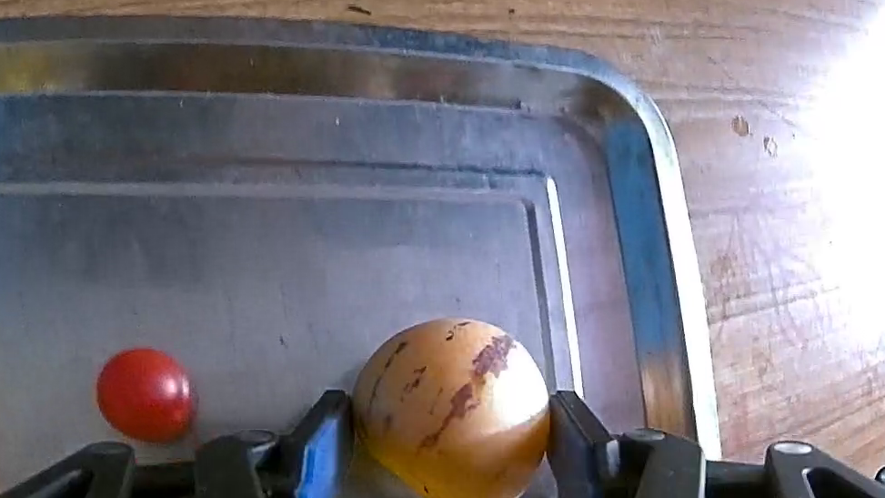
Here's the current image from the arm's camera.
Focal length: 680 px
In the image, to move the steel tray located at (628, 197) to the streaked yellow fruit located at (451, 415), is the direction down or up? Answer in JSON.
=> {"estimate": "down"}
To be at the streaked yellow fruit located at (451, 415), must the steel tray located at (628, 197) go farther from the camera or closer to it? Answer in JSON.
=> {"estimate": "closer"}
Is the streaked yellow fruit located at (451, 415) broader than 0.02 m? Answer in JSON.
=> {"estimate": true}
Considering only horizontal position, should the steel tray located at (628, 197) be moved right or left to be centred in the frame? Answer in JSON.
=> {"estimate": "left"}
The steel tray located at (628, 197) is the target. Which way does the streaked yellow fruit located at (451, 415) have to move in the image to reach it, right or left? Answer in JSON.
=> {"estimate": "right"}
